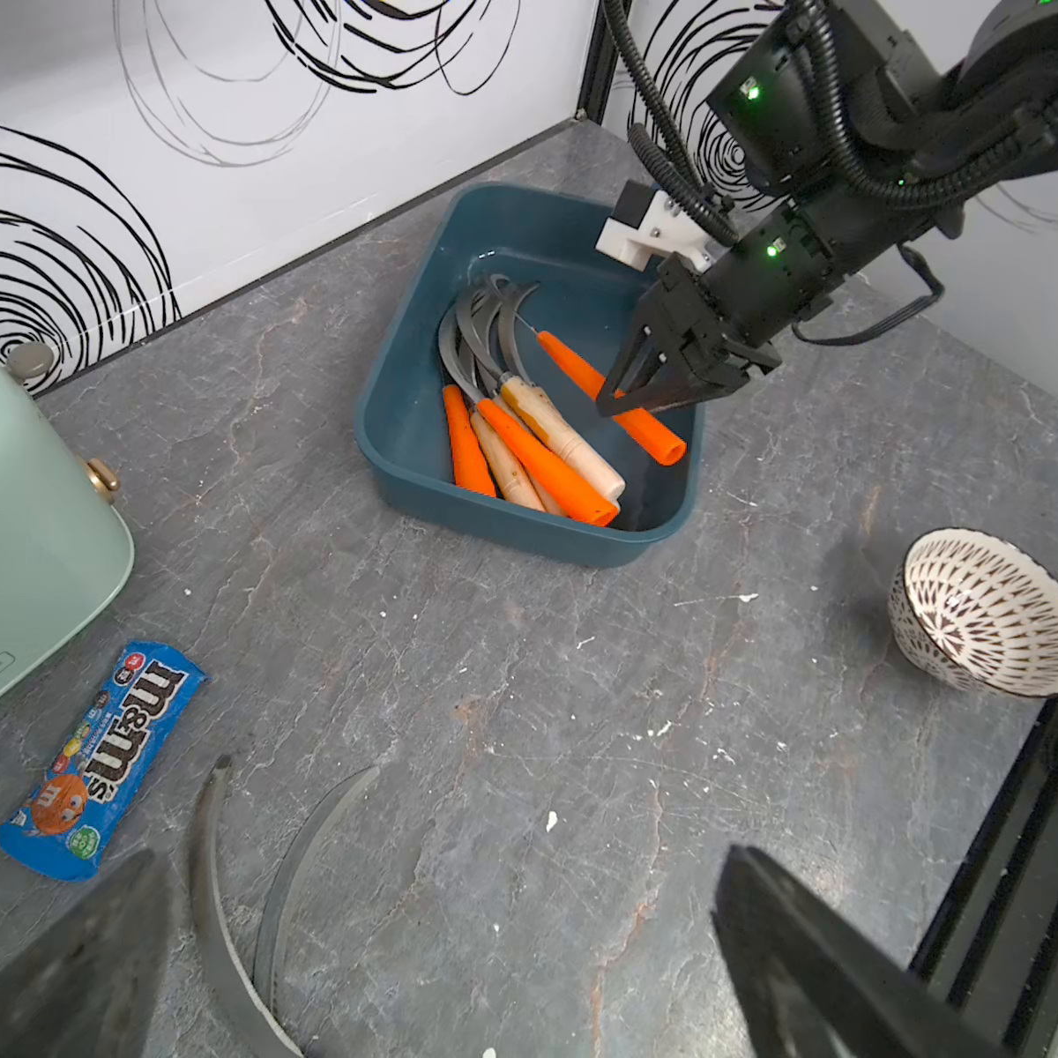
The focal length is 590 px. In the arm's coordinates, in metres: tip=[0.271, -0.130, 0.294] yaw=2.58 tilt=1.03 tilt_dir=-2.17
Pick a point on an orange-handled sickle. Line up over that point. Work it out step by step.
Orange-handled sickle: at (639, 424)
Where the gripper would land: (419, 912)
Gap right in the picture ≈ 0.157 m
Gap up in the picture ≈ 0.284 m
Picture right, in the arm's axes = (cos(yaw), sin(yaw)) = (cos(2.58), sin(2.58)) = (-0.846, 0.533)
Picture up, in the arm's axes = (-sin(yaw), cos(yaw)) = (-0.533, -0.846)
Move = gap right × picture right + gap up × picture up = 0.157 × (-0.846, 0.533) + 0.284 × (-0.533, -0.846) = (-0.284, -0.157) m
Goal = tip + move = (0.271, -0.130) + (-0.284, -0.157) = (-0.013, -0.287) m
Distance to move = √((-0.284)² + (-0.157)²) = 0.325 m
Lined up already (within 0.02 m)? 0.325 ≥ 0.02, so no
